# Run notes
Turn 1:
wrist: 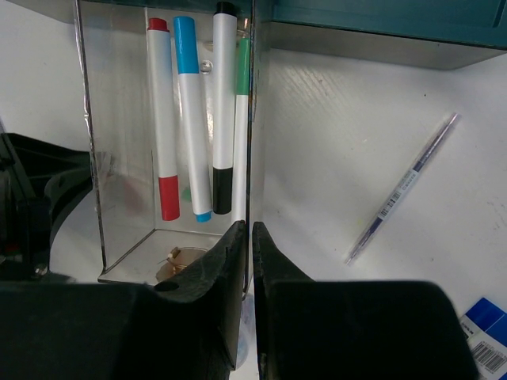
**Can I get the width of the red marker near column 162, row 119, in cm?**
1.2 centimeters.

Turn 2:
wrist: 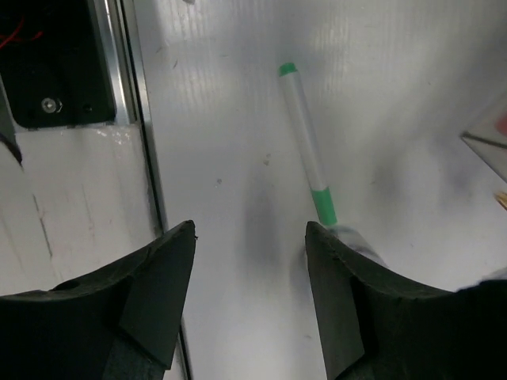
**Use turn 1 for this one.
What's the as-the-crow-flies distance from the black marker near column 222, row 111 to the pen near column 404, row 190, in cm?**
17.4 centimeters.

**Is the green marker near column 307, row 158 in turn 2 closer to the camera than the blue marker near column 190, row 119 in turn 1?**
No.

